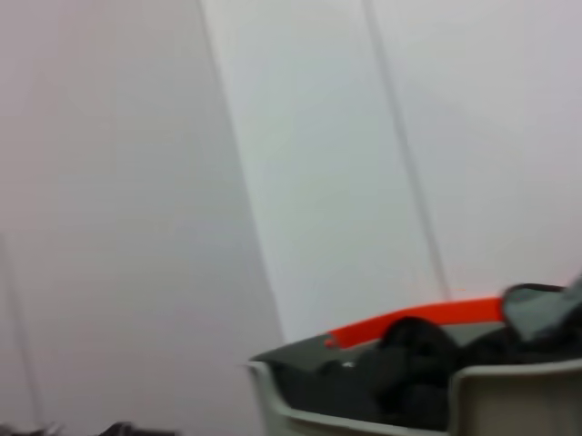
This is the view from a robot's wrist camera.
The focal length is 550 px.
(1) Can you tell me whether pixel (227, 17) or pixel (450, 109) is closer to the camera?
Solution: Pixel (450, 109)
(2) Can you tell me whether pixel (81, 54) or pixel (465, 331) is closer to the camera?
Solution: Pixel (465, 331)
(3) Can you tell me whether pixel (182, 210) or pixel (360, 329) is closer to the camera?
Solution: Pixel (360, 329)
